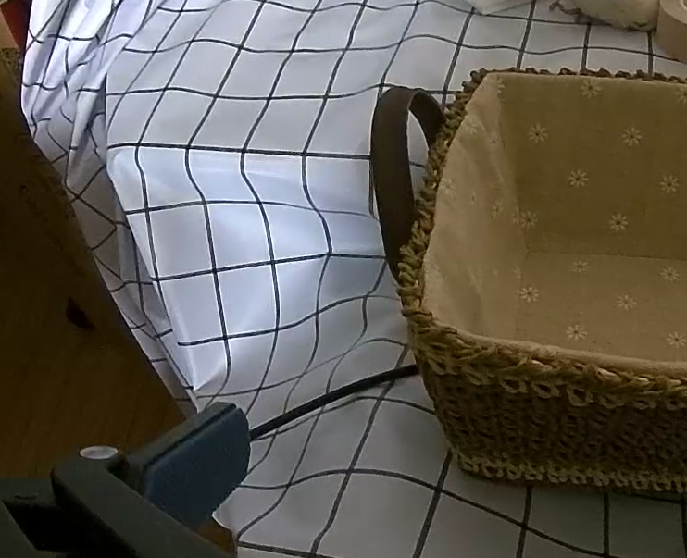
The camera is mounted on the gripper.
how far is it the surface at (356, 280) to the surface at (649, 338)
Approximately 15.8 centimeters
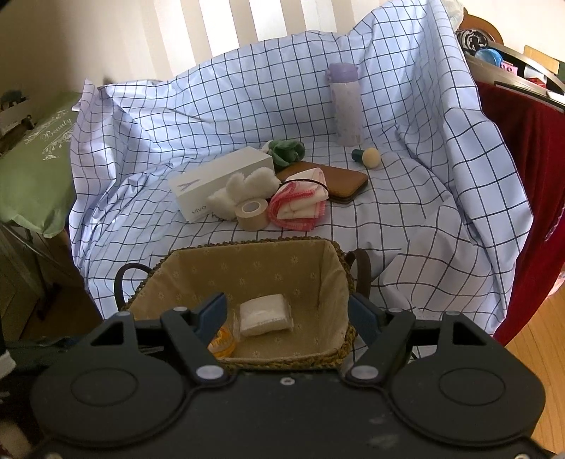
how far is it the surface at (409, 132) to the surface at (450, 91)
Approximately 18.5 centimeters
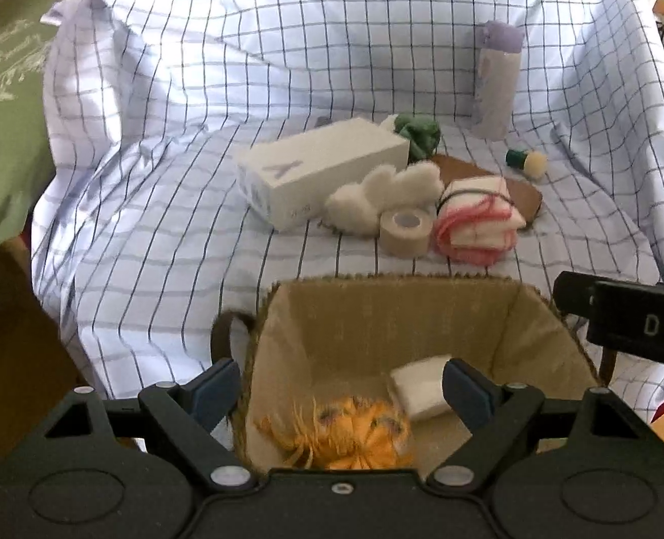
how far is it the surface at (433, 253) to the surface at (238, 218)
Approximately 20.5 centimeters
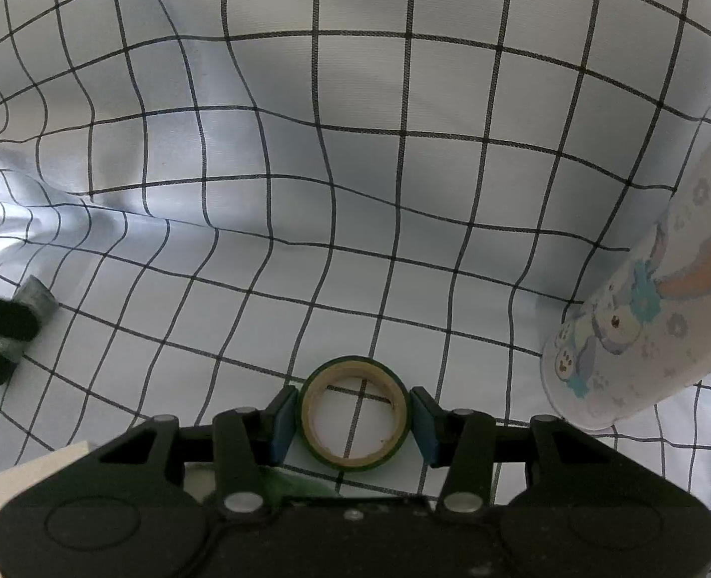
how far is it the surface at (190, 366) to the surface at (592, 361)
Approximately 17.6 centimeters
